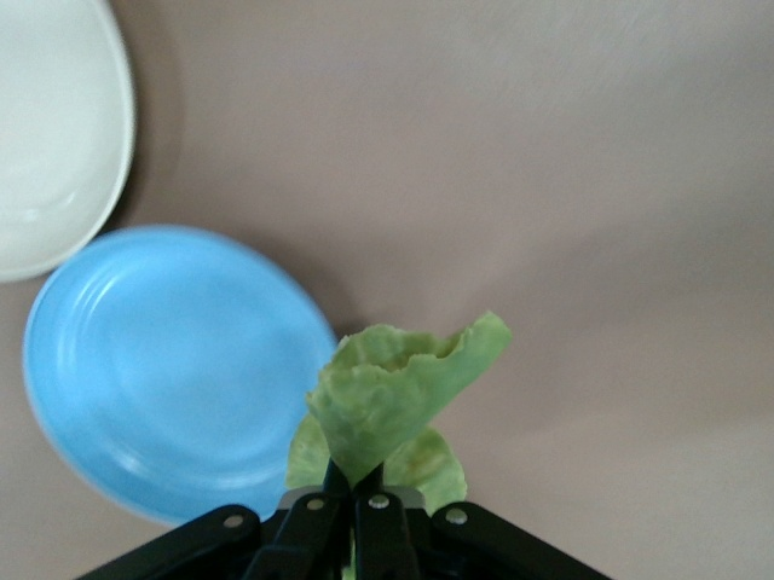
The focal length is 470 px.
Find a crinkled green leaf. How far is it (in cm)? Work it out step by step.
Position in the image: (388, 380)
Edges: (368, 327), (435, 413)
Size in the image = sqrt((435 - 368)^2 + (413 - 327)^2) = 109 px
Actual size: about 3.4 cm
Distance from the camera = focal length * actual size / size in the image = 470 * 3.4 / 109 = 14.7 cm
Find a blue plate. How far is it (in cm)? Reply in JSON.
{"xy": [175, 351], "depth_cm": 28.6}
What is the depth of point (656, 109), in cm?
23.1
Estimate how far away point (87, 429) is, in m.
0.307
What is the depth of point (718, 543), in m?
0.306
